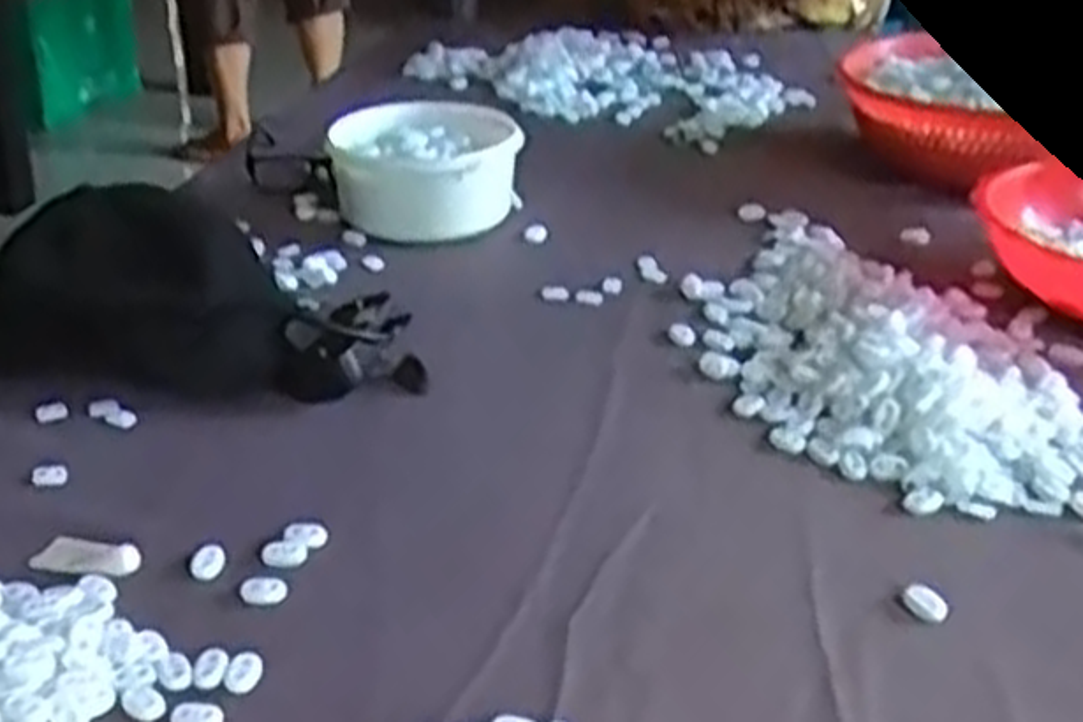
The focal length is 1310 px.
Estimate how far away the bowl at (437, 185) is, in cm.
113.0
